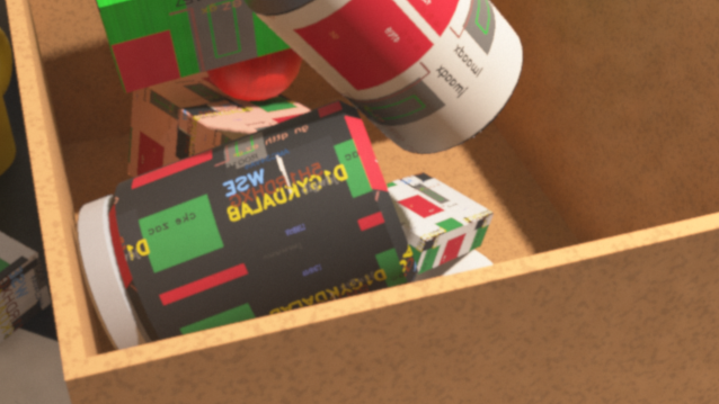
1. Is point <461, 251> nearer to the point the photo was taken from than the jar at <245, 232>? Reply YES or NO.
NO
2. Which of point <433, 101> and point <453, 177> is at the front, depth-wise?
point <433, 101>
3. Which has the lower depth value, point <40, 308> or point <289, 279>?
point <289, 279>
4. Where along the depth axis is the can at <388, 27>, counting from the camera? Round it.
39 centimeters
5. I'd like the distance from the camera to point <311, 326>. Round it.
28 centimeters
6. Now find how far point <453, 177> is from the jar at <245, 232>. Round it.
28 centimeters
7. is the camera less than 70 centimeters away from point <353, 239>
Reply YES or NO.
YES
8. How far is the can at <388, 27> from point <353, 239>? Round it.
8 centimeters
